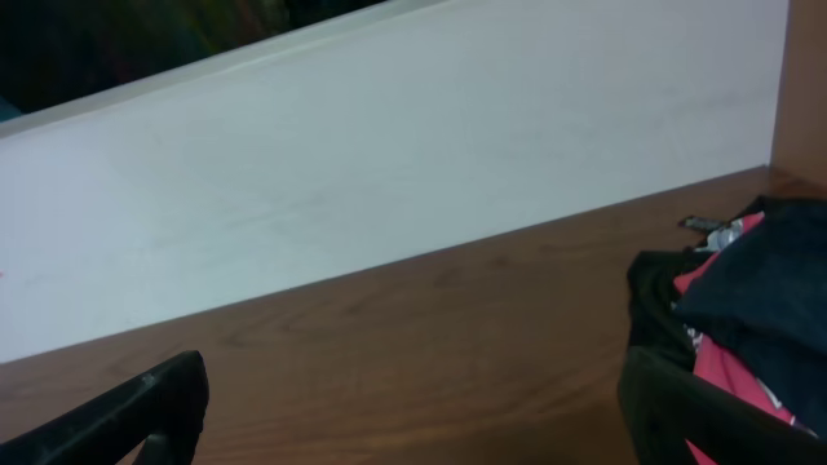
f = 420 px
Checking alignment with the navy garment at (753, 302): does the arm go left or right? Right, I think.
Is the navy garment at (753, 302) still farther away than 40 cm along the line the tool tip is pointing? Write 1 for yes and 0 for no. 0
